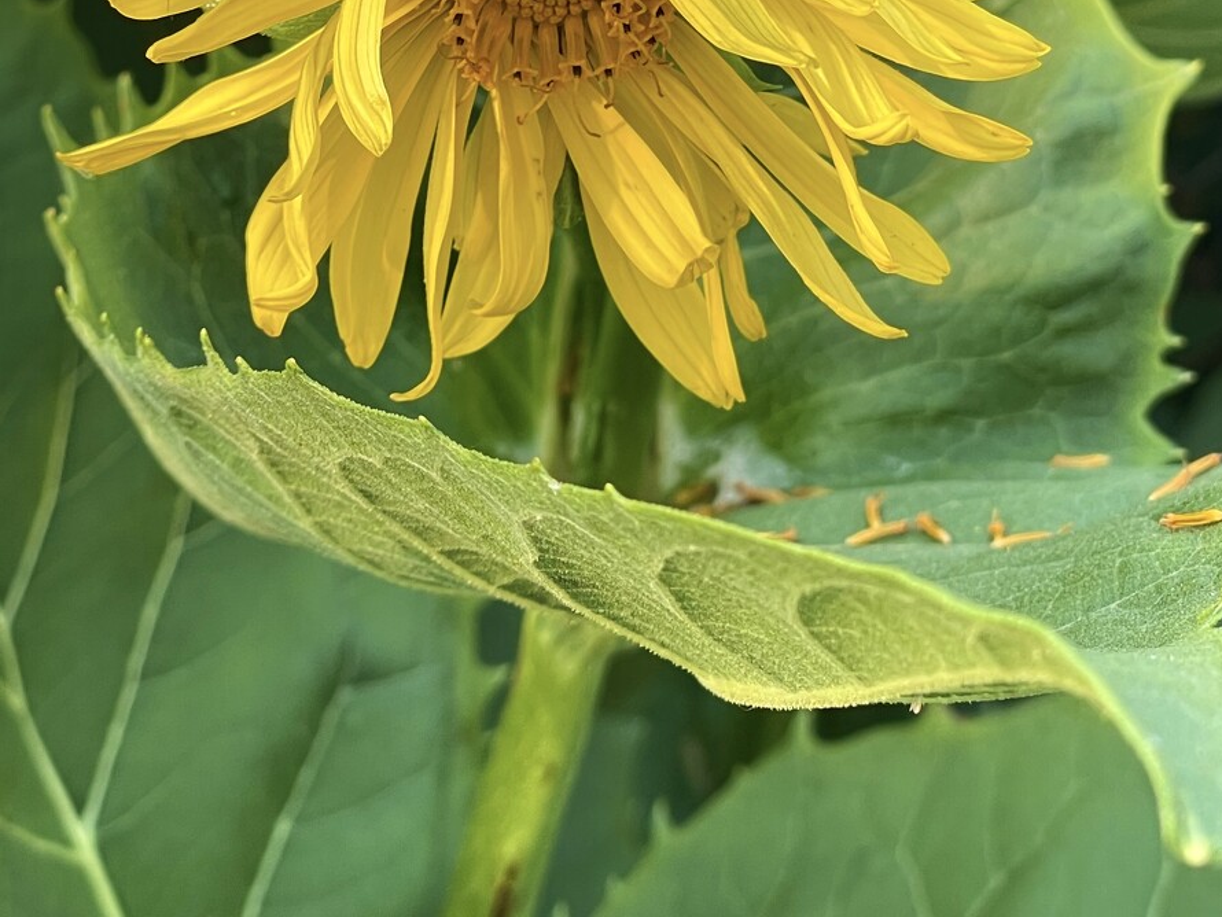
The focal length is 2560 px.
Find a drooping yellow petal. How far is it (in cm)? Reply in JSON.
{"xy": [440, 220], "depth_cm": 22.8}
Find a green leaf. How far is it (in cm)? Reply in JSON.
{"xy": [751, 575], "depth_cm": 19.8}
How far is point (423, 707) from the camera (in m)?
0.309
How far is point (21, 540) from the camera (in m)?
0.298
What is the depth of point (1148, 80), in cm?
28.0
